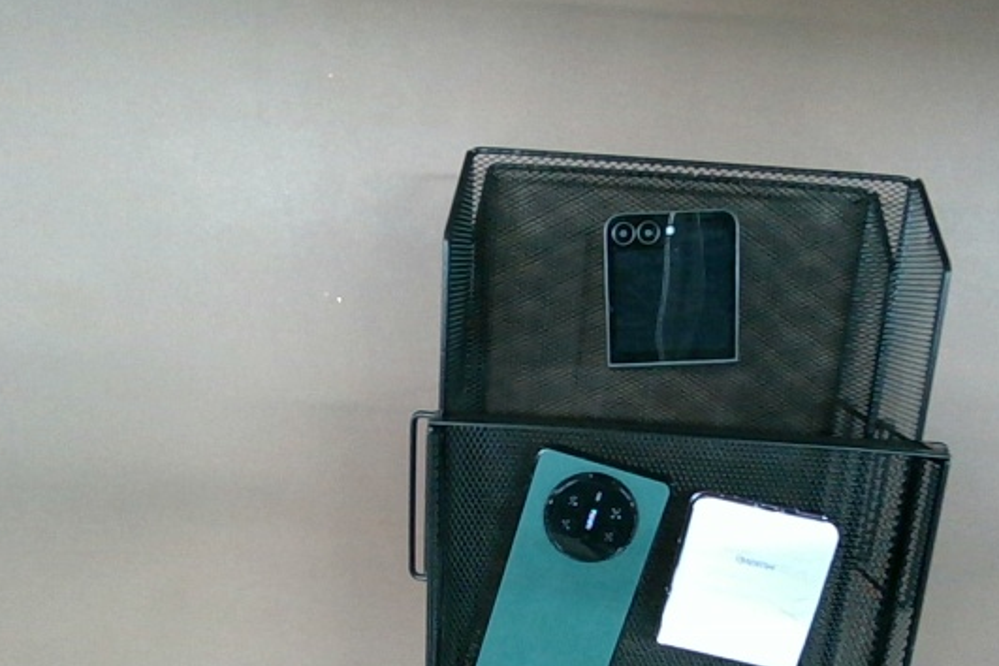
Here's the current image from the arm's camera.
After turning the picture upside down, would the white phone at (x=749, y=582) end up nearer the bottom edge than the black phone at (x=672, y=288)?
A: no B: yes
A

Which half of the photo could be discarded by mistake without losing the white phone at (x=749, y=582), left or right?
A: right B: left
B

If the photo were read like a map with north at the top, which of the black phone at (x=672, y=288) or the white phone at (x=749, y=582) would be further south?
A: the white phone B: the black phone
A

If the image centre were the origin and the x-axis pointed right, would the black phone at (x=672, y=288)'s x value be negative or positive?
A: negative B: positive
B

